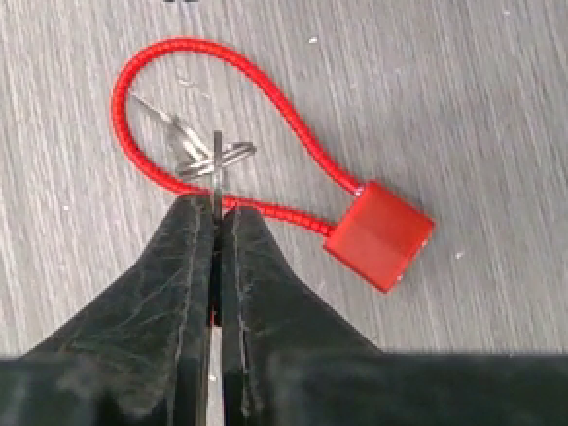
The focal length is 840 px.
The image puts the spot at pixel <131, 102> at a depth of three hundred forty-nine millimetres.
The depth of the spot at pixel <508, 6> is three hundred thirty-seven millimetres.
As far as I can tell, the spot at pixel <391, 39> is three hundred forty-one millimetres from the camera.
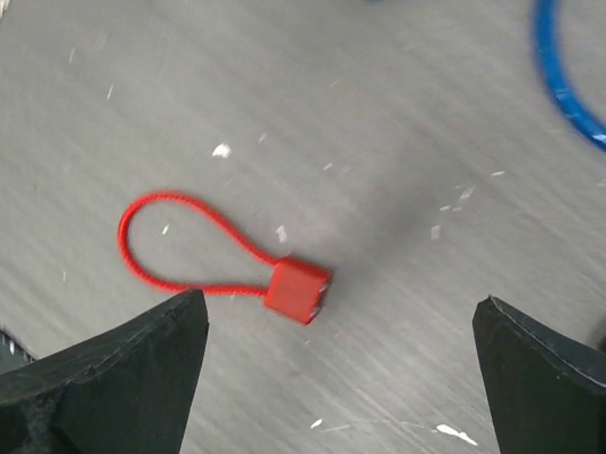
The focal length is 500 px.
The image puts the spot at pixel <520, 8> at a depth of two hundred eighty-five millimetres.
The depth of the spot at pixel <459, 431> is two hundred ninety-nine millimetres.
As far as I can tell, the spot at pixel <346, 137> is three hundred seven millimetres from the camera.
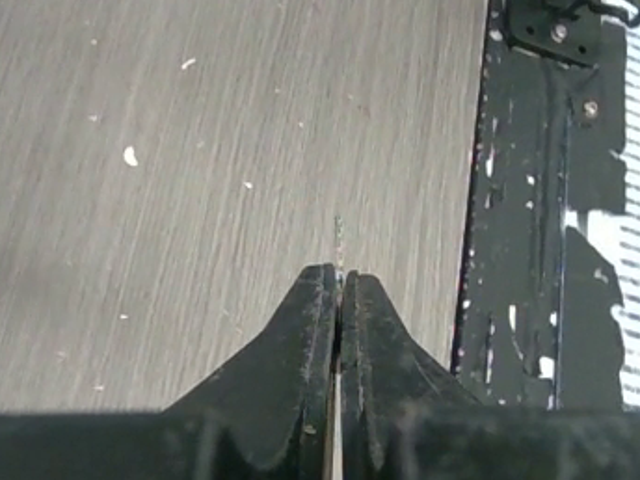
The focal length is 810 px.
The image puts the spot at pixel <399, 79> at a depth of four hundred eighty-three millimetres.
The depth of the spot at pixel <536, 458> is thirty-four millimetres.
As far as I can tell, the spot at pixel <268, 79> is four hundred fifty-five millimetres from the camera.
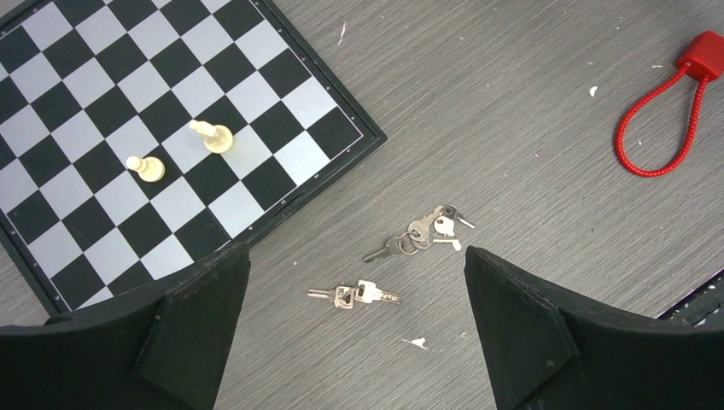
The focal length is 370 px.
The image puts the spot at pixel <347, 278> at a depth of three hundred twenty-five millimetres.
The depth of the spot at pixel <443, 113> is three hundred forty-one millimetres.
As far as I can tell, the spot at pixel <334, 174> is three hundred sixteen millimetres from the camera.
